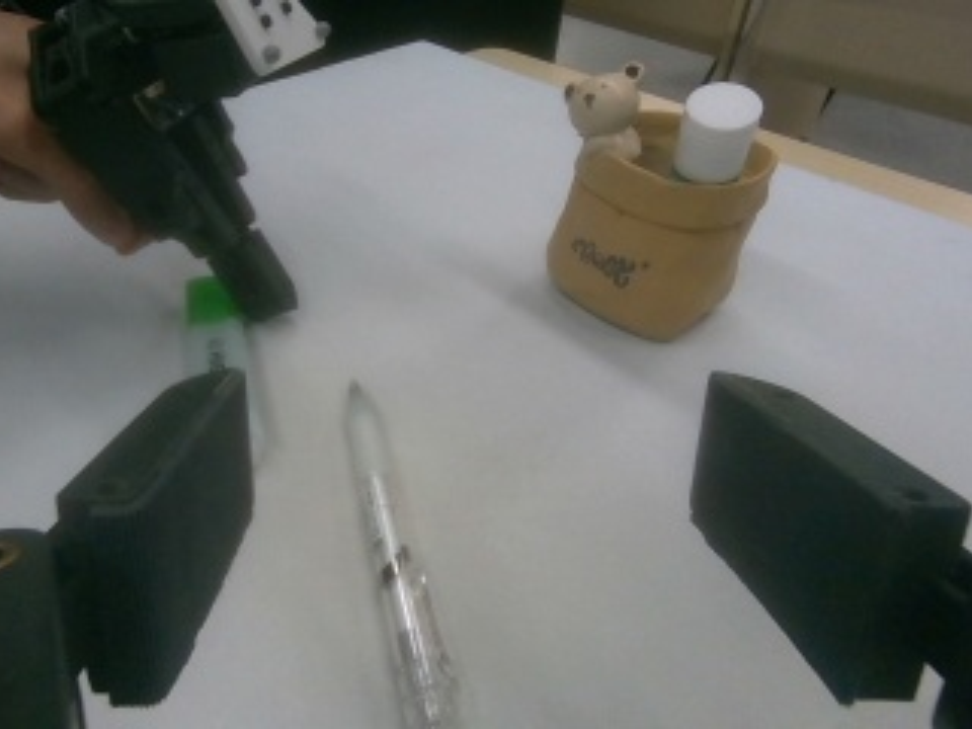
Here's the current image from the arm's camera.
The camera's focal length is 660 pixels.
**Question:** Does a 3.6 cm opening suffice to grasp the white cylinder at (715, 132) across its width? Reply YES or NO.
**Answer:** YES.

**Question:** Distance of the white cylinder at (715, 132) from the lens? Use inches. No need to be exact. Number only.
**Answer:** 9

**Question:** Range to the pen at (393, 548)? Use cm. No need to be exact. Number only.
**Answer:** 21

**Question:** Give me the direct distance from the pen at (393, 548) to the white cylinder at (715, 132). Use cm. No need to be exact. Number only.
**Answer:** 18

